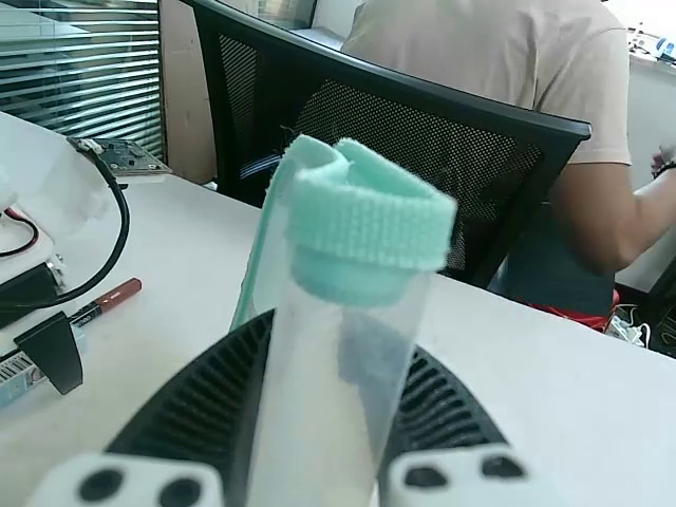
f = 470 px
Depth estimate for pixel 445,339, please.
Answer: 36.4 cm
Depth estimate for pixel 636,404, please.
Answer: 35.7 cm
Depth estimate for pixel 579,455, please.
Answer: 30.5 cm
Depth estimate for pixel 58,419, please.
Answer: 24.8 cm
Depth estimate for pixel 607,443, please.
Answer: 32.0 cm
Depth estimate for pixel 11,471, please.
Answer: 21.9 cm
